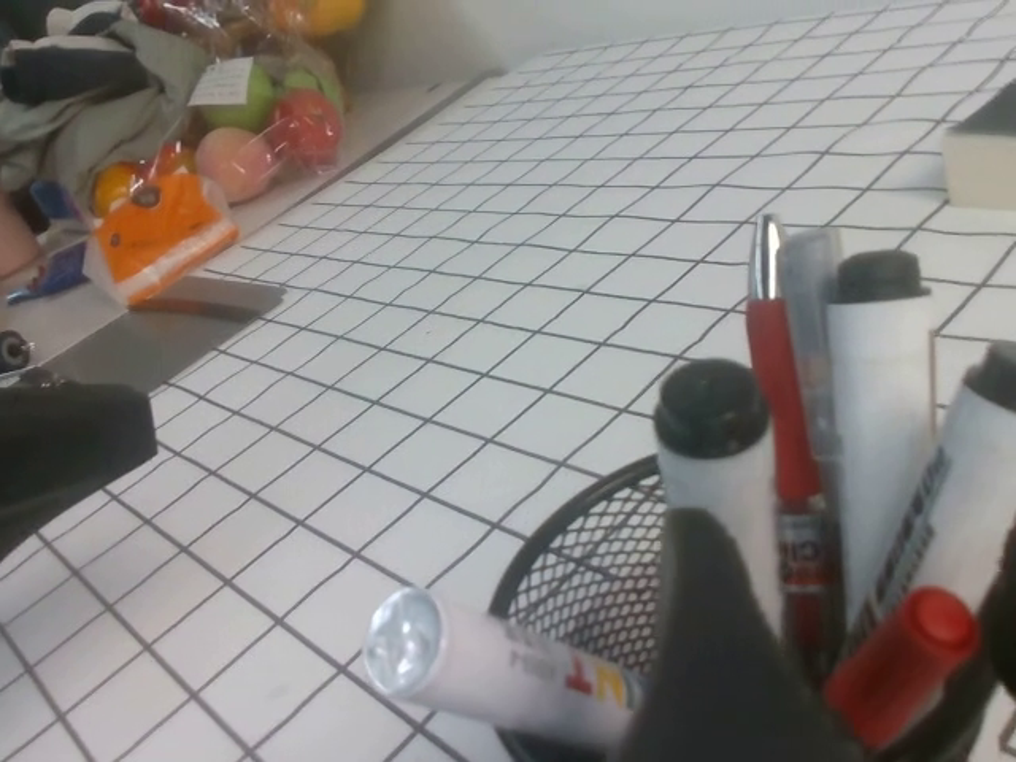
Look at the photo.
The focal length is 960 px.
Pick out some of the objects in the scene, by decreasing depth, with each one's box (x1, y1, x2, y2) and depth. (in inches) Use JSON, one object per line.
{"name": "gray cloth", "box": [0, 21, 210, 210], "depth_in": 40.7}
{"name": "bag of plastic fruit", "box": [138, 0, 344, 205], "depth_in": 39.3}
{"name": "orange plastic package", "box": [84, 171, 238, 305], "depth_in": 32.8}
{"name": "red pen", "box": [746, 214, 841, 684], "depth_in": 7.2}
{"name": "clear plastic pen", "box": [778, 229, 843, 498], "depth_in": 6.7}
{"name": "white marker", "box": [827, 251, 933, 622], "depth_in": 6.2}
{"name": "white marker", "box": [848, 341, 1016, 648], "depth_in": 5.3}
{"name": "white marker", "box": [364, 589, 643, 751], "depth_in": 5.1}
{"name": "white marker", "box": [654, 359, 783, 635], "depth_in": 4.9}
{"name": "red marker", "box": [824, 587, 979, 749], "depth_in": 4.4}

